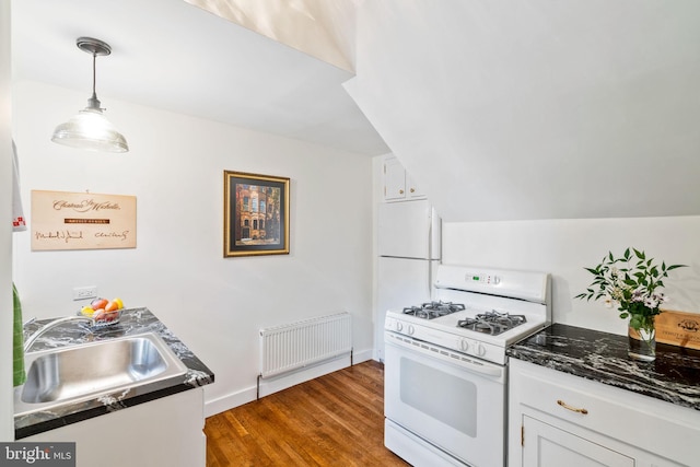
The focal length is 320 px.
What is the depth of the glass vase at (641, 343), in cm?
146.2
